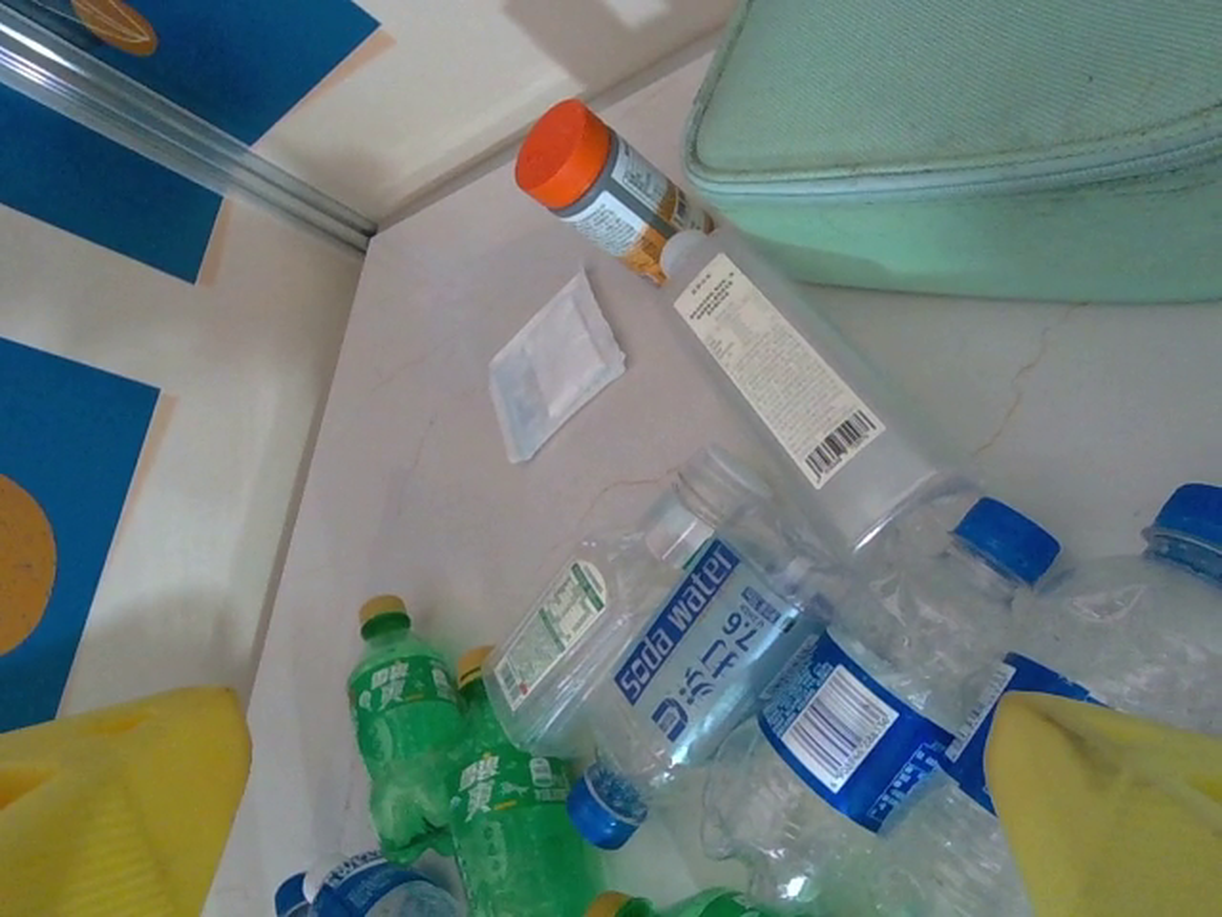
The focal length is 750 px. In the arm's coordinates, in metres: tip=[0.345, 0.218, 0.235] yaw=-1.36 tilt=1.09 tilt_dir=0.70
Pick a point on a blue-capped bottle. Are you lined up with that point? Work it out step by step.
Blue-capped bottle: pixel (808, 778)
Going straight down, the gripper lands at: (1069, 775)
Gap right in the image: about -0.063 m
Gap up in the image: about -0.001 m
Image right, in the arm's axes = (cos(yaw), sin(yaw)) = (cos(-1.36), sin(-1.36)) = (0.209, -0.978)
Image up, in the arm's axes = (-sin(yaw), cos(yaw)) = (0.978, 0.209)
Move = gap right * image right + gap up * image up = -0.063 * (0.209, -0.978) + (-0.001) * (0.978, 0.209) = (-0.014, 0.061) m
New position = tip + move = (0.345, 0.218) + (-0.014, 0.061) = (0.331, 0.279) m
Length of the move = sqrt((-0.014)^2 + 0.061^2) = 0.063 m
Lined up (within 0.02 m)? 0.063 >= 0.02, so no
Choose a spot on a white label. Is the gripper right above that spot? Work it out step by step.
White label: pixel (808, 405)
Going straight down, the gripper lands at: (1069, 775)
Gap right in the image: about -0.047 m
Gap up in the image: about 0.129 m
Image right, in the arm's axes = (cos(yaw), sin(yaw)) = (cos(-1.36), sin(-1.36)) = (0.209, -0.978)
Image up, in the arm's axes = (-sin(yaw), cos(yaw)) = (0.978, 0.209)
Move = gap right * image right + gap up * image up = -0.047 * (0.209, -0.978) + 0.129 * (0.978, 0.209) = (0.116, 0.073) m
New position = tip + move = (0.345, 0.218) + (0.116, 0.073) = (0.461, 0.291) m
Length of the move = sqrt(0.116^2 + 0.073^2) = 0.137 m
Lined up (within 0.02 m)? 0.137 >= 0.02, so no
